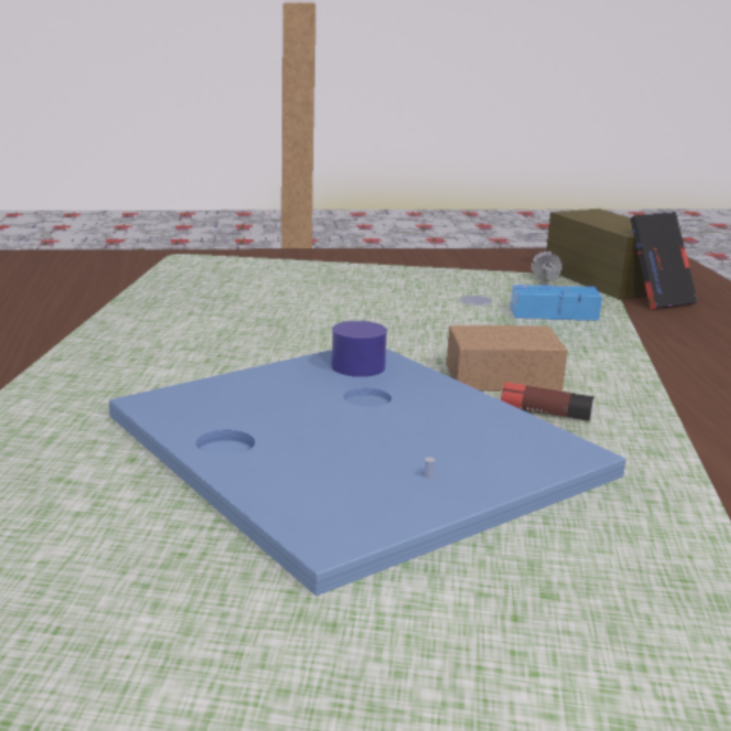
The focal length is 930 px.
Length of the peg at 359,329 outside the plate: 2.5 cm
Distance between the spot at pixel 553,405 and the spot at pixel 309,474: 16.5 cm
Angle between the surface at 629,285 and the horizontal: 90°
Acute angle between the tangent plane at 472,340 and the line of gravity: 89°
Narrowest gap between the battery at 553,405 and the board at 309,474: 0.8 cm
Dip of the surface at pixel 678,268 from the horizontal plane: 60°
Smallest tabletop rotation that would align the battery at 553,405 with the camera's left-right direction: 20°
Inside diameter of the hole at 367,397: 2.7 cm
